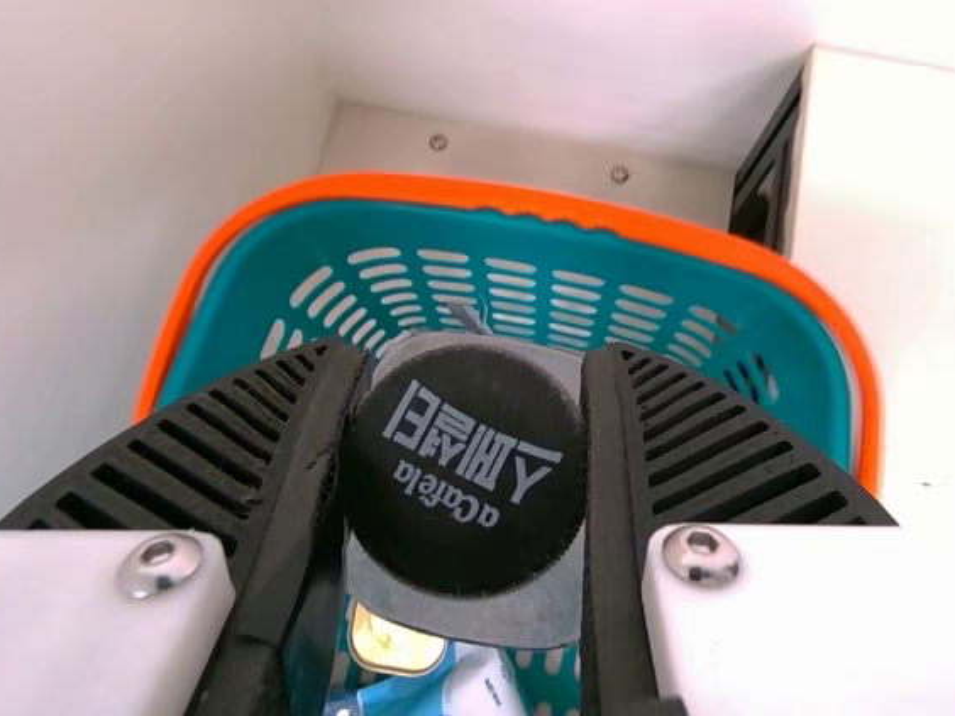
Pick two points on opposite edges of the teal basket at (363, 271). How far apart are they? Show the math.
Real size ≈ 25.3 cm
Edge pixels: (200, 295), (841, 355)
Size in pixels = √((841 − 200)² + (355 − 295)²) = 644 px
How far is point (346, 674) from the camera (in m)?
0.375
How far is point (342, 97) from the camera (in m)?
0.500
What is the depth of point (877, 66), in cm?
34.9
